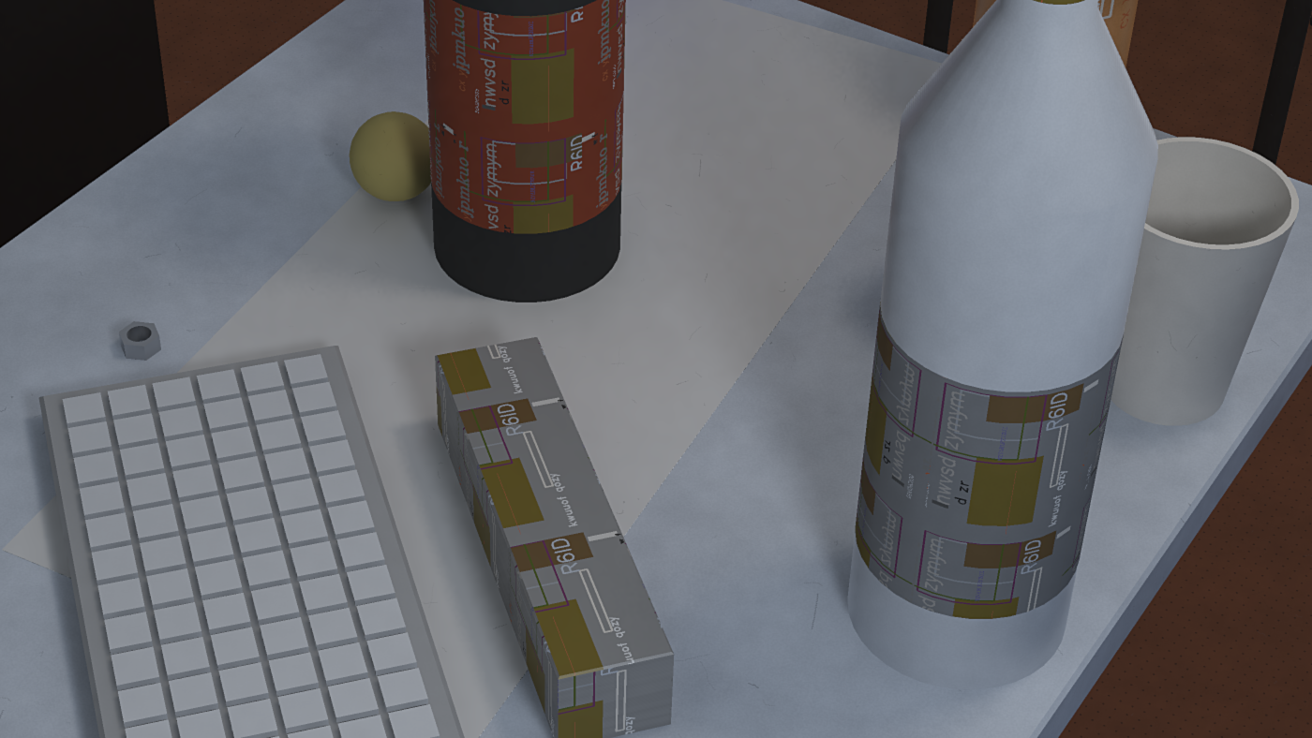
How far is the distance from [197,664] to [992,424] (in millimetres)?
315

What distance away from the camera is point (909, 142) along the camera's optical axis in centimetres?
83.6

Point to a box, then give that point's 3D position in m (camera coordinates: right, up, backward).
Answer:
(553,544), at (-0.040, -0.068, -0.960)

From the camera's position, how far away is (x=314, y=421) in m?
1.04

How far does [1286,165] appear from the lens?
109.53 inches

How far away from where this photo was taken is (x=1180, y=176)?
107.0cm

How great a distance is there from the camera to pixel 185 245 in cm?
116.1

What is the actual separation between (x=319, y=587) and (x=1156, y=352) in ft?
1.20

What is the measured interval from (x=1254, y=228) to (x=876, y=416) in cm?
24.4

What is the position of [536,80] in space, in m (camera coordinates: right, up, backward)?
(-0.051, 0.123, -1.055)

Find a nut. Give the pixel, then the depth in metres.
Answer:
(142, 335), 1.107 metres

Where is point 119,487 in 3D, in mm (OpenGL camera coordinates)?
(-219, -48, -1012)

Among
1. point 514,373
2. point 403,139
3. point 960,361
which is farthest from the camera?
point 403,139

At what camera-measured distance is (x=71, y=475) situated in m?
1.02

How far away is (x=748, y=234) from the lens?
3.864 ft

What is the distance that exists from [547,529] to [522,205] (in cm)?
19.0

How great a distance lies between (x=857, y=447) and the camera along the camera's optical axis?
1.07 metres

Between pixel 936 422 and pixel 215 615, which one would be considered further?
pixel 215 615

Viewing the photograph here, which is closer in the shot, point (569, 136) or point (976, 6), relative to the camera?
point (569, 136)
